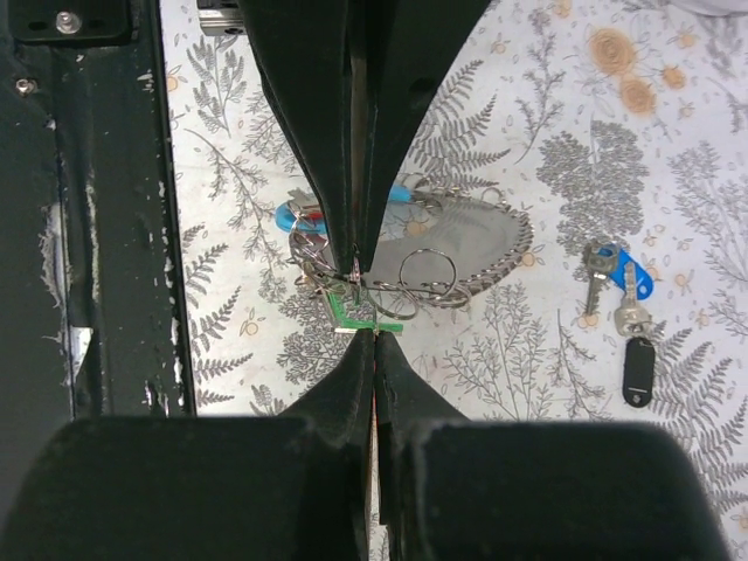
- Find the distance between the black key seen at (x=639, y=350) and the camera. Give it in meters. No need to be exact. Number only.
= 0.32
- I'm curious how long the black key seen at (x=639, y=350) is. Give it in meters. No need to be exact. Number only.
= 0.05
